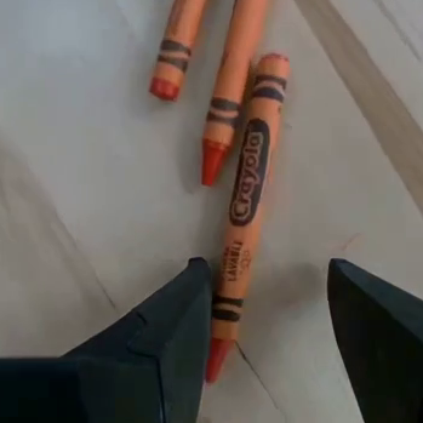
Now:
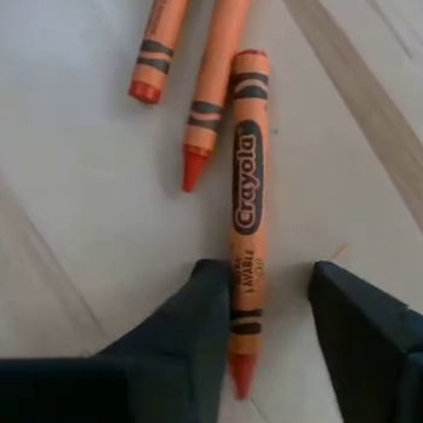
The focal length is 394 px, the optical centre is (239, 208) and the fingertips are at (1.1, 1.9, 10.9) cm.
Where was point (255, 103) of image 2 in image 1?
[268, 103]
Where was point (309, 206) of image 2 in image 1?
[316, 200]
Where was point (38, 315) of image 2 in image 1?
[58, 301]
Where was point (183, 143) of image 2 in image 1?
[202, 138]
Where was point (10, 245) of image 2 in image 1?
[35, 235]
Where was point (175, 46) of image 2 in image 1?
[193, 45]
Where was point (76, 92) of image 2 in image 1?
[100, 89]
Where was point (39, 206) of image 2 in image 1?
[63, 198]
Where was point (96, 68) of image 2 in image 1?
[119, 66]
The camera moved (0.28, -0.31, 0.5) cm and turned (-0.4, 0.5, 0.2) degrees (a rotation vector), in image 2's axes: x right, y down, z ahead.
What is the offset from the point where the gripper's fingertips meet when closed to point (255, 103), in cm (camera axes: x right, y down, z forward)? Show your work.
Match in image 1: (268, 103)
Lens distortion: small
Without the rotation = (268, 103) rotated by (0.4, -0.5, -0.2) degrees = (264, 100)
Shift in x = 264 - 255 = 9 px, too small to triangulate
Estimated depth: about 9.6 cm
Right of the camera = (x - centre x) * depth / focal length = (255 - 239) * 9.6 / 394 = 0.4 cm
Down from the camera = (y - centre y) * depth / focal length = (103 - 208) * 9.6 / 394 = -2.6 cm
From the fingertips = (right, down, depth) - fingertips = (0.4, -2.6, 9.6) - (1.1, 1.9, 10.9) = (-0.7, -4.5, -1.3) cm
Between the fingers? no
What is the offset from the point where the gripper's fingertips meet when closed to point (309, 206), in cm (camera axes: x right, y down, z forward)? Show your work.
Match in image 1: (316, 200)
Lens distortion: small
Without the rotation = (316, 200) rotated by (0.4, -0.5, -0.2) degrees = (312, 197)
Shift in y = 197 - 206 = -9 px, too small to triangulate
Estimated depth: about 10.3 cm
Right of the camera = (x - centre x) * depth / focal length = (309 - 239) * 10.3 / 394 = 1.8 cm
Down from the camera = (y - centre y) * depth / focal length = (206 - 208) * 10.3 / 394 = -0.1 cm
From the fingertips = (right, down, depth) - fingertips = (1.8, -0.1, 10.3) - (1.1, 1.9, 10.9) = (0.7, -2.0, -0.6) cm
Between the fingers? no
